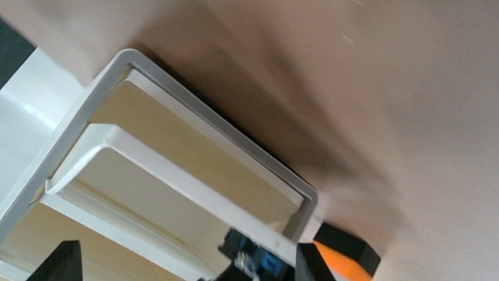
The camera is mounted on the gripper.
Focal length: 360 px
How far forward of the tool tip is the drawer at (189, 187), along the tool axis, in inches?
4.4 inches
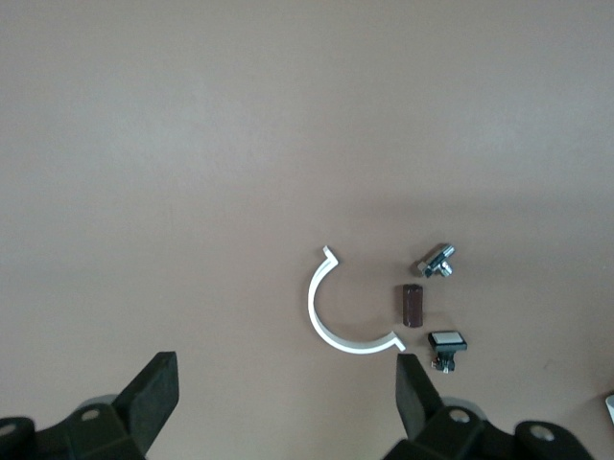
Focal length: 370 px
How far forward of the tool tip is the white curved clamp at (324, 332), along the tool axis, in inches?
15.7 inches
